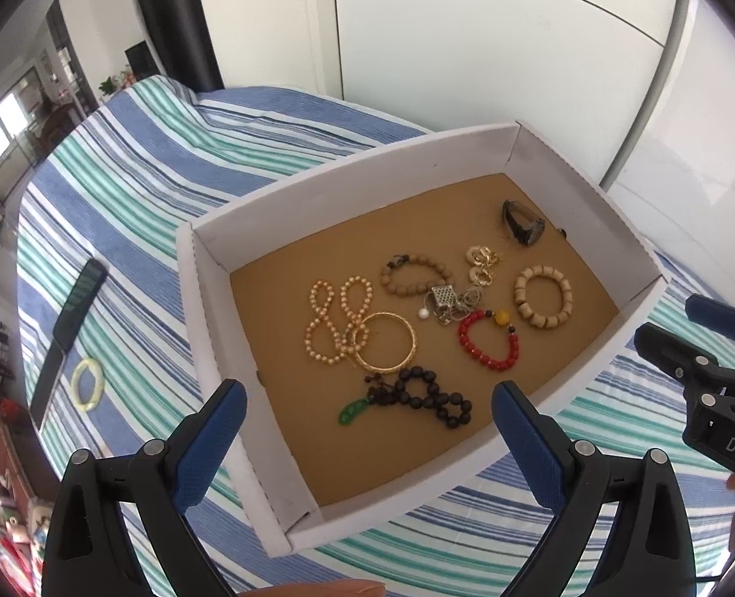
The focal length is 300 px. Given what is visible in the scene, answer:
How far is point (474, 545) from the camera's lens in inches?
8.38

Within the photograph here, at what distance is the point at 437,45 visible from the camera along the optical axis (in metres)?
0.34

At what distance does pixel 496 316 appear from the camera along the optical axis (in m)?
0.31

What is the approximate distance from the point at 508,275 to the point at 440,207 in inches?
5.27

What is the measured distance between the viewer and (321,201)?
1.112ft

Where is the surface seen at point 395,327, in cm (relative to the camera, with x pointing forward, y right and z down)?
(32.0, 3.0, 3.0)

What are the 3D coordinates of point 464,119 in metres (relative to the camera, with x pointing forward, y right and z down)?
(0.436, 0.166, -0.306)

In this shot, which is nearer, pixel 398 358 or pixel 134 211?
pixel 398 358

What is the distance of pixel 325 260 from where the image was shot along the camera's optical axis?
14.31 inches

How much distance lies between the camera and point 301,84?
0.44 metres

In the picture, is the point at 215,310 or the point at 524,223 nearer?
the point at 215,310

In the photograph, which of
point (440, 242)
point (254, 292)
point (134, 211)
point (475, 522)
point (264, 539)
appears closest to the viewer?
point (264, 539)

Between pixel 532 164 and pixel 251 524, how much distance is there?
528 mm

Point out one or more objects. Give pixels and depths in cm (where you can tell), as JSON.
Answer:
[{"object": "watch", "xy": [523, 223]}, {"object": "dark comb", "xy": [76, 307]}, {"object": "white cardboard box", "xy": [207, 286], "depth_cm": 26.0}, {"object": "pale green bangle", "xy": [87, 382]}, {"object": "red bead bracelet", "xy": [488, 341]}, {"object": "brown bead bracelet", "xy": [412, 272]}]

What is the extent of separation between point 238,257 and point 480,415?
0.33 meters

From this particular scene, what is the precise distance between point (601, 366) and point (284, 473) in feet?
0.93

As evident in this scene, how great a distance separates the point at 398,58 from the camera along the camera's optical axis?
0.39 meters

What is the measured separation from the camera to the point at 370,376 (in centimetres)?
29.2
